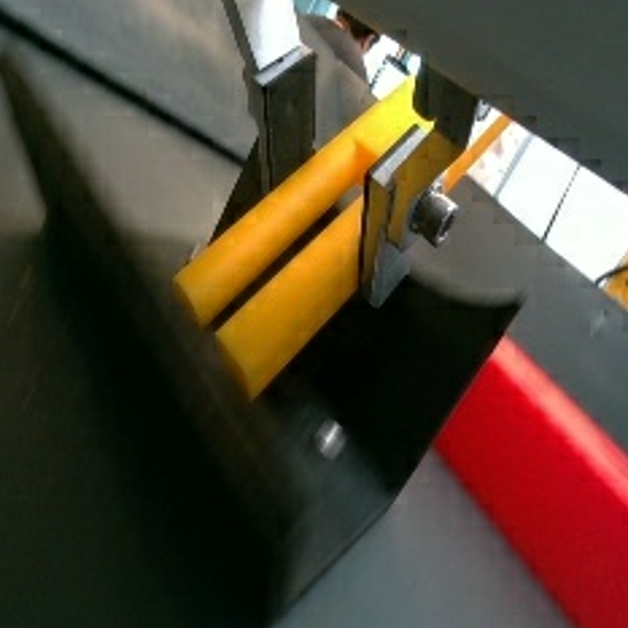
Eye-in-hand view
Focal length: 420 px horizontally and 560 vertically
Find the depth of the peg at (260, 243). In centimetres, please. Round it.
around 13 centimetres
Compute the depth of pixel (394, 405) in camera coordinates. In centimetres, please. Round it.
around 15 centimetres
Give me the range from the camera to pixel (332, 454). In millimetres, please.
around 134 millimetres
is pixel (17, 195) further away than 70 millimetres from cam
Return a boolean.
true
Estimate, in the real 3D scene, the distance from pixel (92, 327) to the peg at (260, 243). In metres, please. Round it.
around 0.05 metres
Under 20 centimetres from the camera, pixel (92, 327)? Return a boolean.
true
